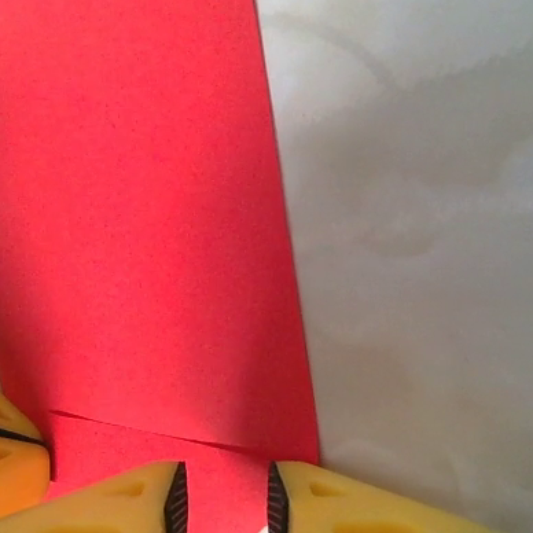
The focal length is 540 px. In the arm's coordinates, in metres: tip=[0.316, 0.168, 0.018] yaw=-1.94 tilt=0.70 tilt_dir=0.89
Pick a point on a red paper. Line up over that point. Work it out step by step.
Red paper: pixel (89, 81)
Going straight down, the gripper lands at: (257, 465)
Offset right in the image ≈ -0.040 m
Offset up in the image ≈ 0.069 m
Image right, in the arm's axes = (cos(yaw), sin(yaw)) = (cos(-1.94), sin(-1.94)) = (-0.361, -0.933)
Image up, in the arm's axes = (-sin(yaw), cos(yaw)) = (0.933, -0.361)
Move = offset right · image right + offset up · image up = -0.040 · (-0.361, -0.933) + 0.069 · (0.933, -0.361) = (0.079, 0.012) m
Target = tip + move = (0.316, 0.168) + (0.079, 0.012) = (0.395, 0.180) m
Distance to move = √(0.079² + 0.012²) = 0.080 m
Lined up to begin with (within 0.02 m)? 0.080 ≥ 0.02, so no
